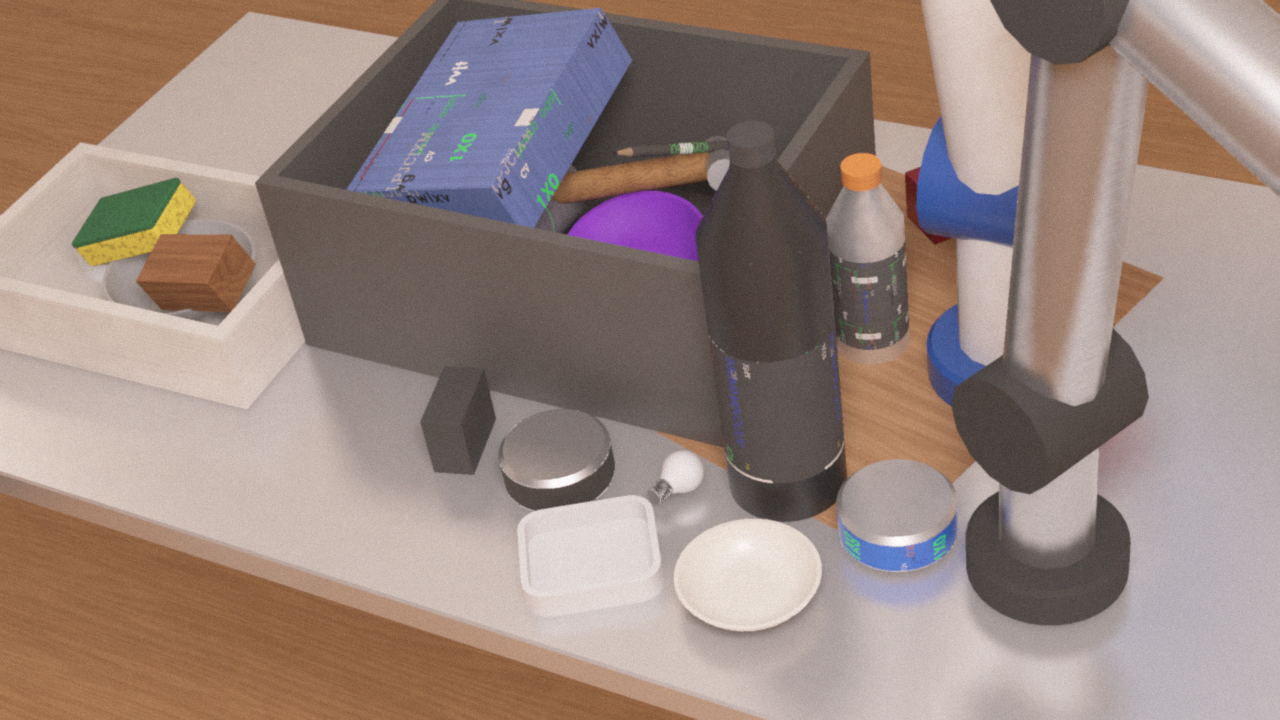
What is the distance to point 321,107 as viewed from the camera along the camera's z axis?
1908 millimetres

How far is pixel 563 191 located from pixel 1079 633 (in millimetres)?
557

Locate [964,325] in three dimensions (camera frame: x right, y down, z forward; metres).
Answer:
(0.243, -0.026, 1.442)

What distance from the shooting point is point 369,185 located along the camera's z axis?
1.523 metres

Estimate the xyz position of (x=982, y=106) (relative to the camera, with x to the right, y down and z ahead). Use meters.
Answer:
(0.224, -0.166, 1.257)

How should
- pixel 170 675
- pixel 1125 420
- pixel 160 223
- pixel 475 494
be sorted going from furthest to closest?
pixel 170 675 > pixel 160 223 > pixel 475 494 > pixel 1125 420

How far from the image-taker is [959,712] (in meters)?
1.252

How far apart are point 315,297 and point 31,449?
262 millimetres

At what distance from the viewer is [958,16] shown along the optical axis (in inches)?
46.98

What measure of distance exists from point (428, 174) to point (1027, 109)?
57.4cm

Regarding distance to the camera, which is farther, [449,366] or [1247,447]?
[449,366]

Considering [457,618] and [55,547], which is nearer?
[457,618]

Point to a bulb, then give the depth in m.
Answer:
(677, 476), 1.415 m

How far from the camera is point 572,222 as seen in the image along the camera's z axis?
161.1cm

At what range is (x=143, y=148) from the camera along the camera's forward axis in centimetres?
189.3

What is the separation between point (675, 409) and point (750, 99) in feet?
1.000

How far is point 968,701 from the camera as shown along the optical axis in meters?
1.258

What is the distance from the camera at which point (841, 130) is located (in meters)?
1.521

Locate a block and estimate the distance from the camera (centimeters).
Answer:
(196, 272), 158.2 centimeters
